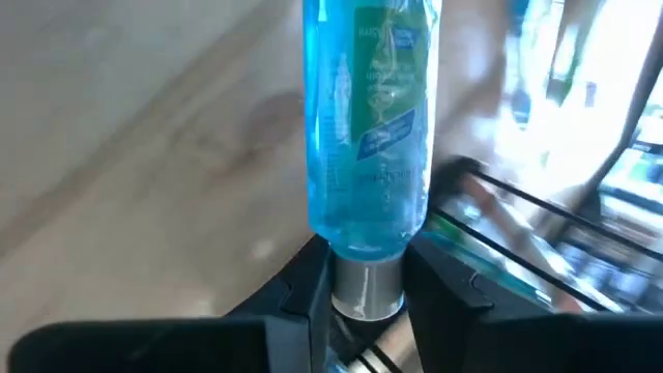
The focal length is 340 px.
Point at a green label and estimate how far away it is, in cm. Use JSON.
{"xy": [368, 124], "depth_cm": 6.9}
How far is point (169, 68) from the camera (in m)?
0.074
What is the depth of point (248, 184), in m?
0.102
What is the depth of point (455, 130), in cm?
17.3
